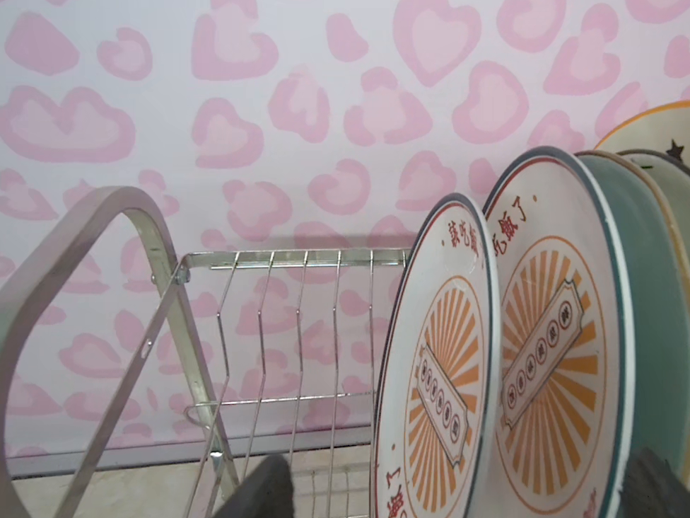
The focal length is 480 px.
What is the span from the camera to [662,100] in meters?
0.38

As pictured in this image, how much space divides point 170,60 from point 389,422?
1.026 ft

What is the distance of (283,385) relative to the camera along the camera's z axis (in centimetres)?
61.3

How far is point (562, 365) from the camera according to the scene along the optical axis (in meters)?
0.21

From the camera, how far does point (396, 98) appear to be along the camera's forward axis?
1.341ft

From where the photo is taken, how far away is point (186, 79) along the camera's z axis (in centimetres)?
41.6

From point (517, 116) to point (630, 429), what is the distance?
330mm

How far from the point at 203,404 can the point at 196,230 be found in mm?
156

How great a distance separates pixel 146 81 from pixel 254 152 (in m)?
0.10

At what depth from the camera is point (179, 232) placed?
0.50m

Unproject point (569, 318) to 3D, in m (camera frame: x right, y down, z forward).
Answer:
(0.105, 0.027, 0.207)

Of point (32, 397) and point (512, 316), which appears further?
point (32, 397)

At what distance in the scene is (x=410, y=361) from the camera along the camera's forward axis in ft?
0.97

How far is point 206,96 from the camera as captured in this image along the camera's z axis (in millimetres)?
423

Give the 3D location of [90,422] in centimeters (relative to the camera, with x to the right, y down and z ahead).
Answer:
(-27.9, 17.1, 64.8)

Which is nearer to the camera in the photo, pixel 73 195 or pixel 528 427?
pixel 528 427

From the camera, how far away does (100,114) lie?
17.23 inches

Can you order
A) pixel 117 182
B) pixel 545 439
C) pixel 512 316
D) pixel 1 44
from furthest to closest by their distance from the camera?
pixel 117 182
pixel 1 44
pixel 512 316
pixel 545 439

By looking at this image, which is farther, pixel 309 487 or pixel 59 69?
pixel 309 487

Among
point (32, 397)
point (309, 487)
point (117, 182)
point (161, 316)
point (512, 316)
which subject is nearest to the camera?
point (512, 316)

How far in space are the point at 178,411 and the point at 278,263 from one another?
0.35m

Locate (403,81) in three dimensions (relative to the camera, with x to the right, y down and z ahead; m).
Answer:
(0.052, -0.144, 0.400)

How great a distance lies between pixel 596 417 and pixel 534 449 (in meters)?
0.06
